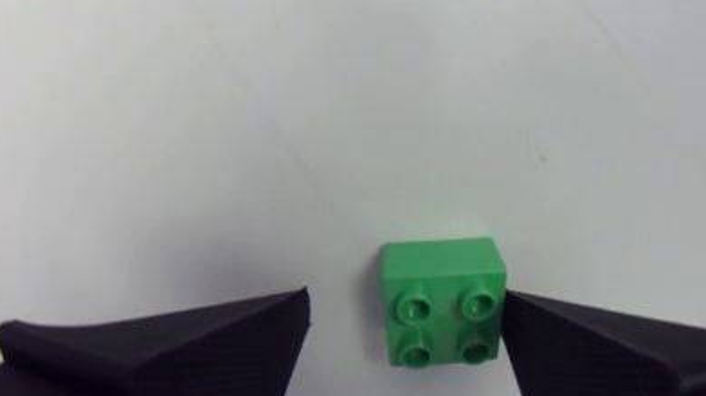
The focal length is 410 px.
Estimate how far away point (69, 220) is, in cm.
11.4
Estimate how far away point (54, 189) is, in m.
0.109
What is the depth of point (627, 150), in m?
0.109
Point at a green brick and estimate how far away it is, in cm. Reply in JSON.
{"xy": [443, 303], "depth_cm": 9.8}
